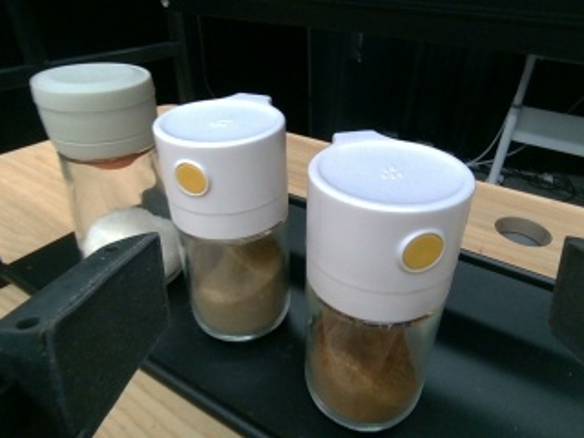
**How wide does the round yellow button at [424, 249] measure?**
~0.6 inches

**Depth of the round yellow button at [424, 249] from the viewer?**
~5.1 inches

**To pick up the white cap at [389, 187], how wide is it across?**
~2.1 inches

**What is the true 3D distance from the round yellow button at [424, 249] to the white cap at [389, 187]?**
~0.9 inches

